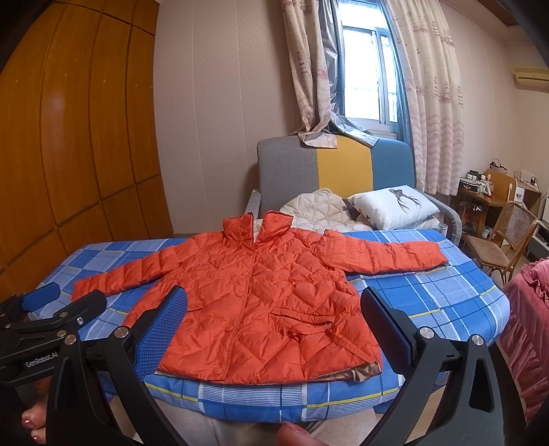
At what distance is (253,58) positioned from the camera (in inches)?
48.53

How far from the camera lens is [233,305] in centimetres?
42.7

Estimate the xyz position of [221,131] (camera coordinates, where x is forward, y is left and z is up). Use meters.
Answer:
(1.520, 0.416, 0.780)

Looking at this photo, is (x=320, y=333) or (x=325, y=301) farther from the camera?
(x=325, y=301)

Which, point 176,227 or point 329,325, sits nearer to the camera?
point 329,325

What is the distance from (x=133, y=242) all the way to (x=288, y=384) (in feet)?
2.814

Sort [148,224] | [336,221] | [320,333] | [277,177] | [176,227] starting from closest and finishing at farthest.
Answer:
[320,333], [336,221], [277,177], [148,224], [176,227]

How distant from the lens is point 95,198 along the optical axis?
0.924m

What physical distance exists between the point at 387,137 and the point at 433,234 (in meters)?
1.136

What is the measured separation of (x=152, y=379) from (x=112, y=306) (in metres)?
0.286

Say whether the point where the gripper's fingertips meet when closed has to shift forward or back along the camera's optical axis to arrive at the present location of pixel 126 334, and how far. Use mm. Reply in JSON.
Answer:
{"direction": "back", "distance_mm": 66}

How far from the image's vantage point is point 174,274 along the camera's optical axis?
0.526 meters

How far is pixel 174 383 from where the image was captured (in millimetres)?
277

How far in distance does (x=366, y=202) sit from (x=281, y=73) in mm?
1151

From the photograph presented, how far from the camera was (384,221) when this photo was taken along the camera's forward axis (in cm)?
94.0

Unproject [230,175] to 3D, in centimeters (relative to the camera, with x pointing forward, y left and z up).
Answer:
(166.7, 35.5, 44.9)

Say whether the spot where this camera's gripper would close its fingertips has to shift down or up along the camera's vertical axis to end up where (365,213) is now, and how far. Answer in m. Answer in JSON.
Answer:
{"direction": "up", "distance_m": 0.125}

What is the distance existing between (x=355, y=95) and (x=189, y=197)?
1685 mm

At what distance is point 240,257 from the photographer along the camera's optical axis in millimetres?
610

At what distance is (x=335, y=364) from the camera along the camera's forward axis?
0.840 ft

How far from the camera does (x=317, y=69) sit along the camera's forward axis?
106.3cm

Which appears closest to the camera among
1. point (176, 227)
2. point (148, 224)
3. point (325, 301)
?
point (325, 301)

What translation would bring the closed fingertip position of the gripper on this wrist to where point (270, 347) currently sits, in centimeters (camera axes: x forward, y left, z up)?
(18.8, 0.7, -16.0)

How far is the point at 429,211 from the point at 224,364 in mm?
1285

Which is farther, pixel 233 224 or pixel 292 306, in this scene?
pixel 233 224

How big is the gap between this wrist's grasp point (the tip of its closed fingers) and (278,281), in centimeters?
37.7

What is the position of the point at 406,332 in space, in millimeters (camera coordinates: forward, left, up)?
(66, -54, -42)
